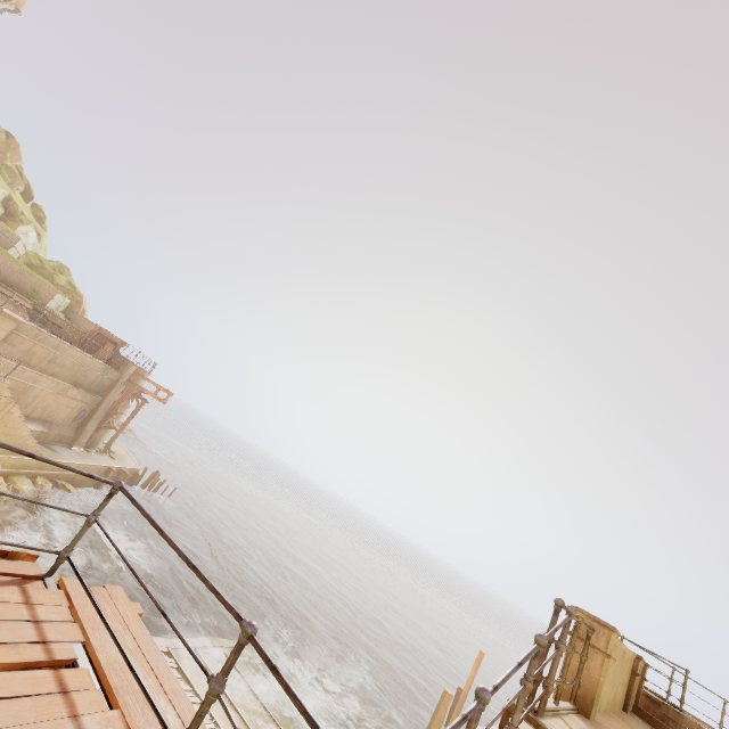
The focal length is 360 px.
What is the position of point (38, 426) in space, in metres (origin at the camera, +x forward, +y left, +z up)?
(22.33, 19.99, -3.80)

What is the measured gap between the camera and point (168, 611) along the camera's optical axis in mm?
18547

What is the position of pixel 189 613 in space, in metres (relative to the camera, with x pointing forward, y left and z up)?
(19.52, 9.36, -13.33)

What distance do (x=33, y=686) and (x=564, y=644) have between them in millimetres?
4367

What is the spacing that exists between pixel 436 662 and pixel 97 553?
116 ft

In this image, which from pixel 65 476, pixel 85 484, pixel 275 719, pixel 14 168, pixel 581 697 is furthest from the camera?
pixel 14 168

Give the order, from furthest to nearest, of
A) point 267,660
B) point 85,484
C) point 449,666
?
point 449,666 → point 85,484 → point 267,660

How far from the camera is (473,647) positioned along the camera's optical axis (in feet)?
187

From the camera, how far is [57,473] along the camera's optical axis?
22000 mm

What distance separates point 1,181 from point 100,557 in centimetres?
3136

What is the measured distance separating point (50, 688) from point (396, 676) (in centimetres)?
3391

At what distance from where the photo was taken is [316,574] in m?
43.2

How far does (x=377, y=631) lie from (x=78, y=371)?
34.8 meters

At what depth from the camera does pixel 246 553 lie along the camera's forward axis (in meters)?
35.5

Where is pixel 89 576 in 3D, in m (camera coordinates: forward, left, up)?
(16.59, 12.52, -9.67)

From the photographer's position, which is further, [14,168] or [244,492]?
[244,492]

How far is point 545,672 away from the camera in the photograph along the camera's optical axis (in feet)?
252

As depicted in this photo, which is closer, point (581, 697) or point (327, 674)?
point (581, 697)

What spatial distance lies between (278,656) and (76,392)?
2041 cm

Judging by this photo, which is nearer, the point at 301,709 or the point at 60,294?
the point at 301,709

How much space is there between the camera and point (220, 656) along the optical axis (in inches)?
617

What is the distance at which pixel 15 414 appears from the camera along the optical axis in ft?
57.7

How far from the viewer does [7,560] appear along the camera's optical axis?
327cm
